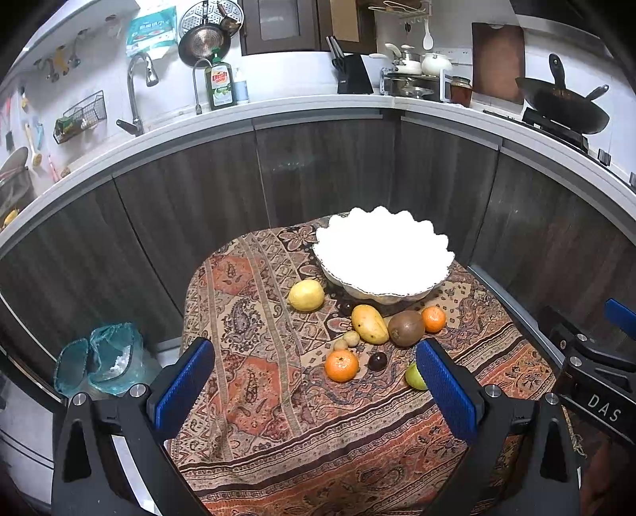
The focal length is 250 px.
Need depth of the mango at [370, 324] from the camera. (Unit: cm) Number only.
37.1
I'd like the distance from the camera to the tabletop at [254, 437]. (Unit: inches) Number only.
10.4
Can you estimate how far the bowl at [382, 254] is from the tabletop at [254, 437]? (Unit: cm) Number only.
44.3
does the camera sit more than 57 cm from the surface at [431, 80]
yes
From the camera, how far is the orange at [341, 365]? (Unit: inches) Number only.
12.5
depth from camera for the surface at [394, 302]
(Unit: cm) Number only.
38.8
